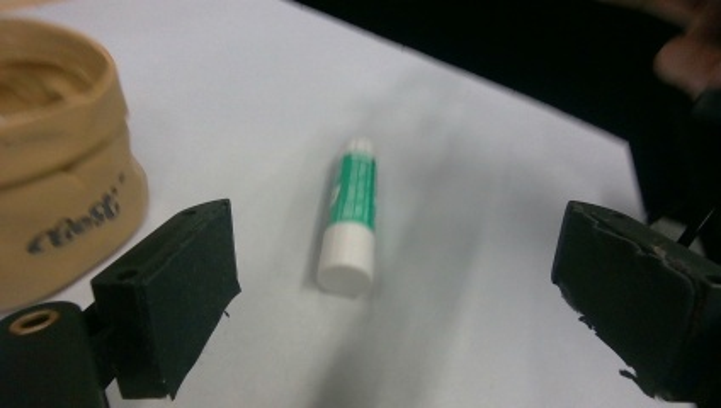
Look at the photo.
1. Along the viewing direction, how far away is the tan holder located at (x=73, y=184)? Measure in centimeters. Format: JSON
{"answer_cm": 12.5}
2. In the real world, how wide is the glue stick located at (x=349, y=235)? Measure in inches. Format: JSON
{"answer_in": 0.8}
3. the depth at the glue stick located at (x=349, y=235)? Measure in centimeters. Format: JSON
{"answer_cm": 17.2}
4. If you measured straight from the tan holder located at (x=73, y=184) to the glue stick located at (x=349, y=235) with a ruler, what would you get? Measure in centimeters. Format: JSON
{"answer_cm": 10.6}
